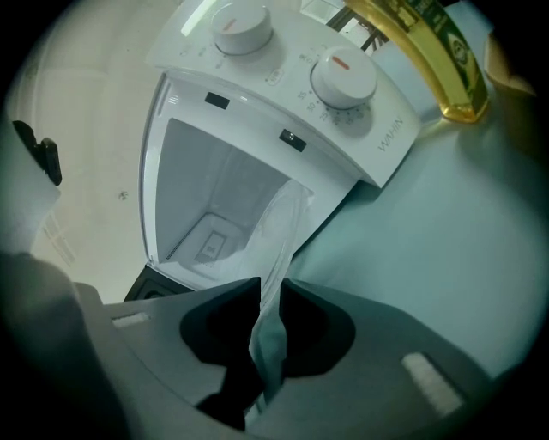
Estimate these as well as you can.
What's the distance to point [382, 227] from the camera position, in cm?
Roughly 9.4cm.
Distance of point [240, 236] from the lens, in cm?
Roughly 42.8cm.
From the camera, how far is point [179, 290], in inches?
Roughly 8.4in.
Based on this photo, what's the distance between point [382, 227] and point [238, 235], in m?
Roughly 0.403m.
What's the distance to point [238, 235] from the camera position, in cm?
Roughly 42.9cm.
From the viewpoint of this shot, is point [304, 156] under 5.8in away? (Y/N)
Y.
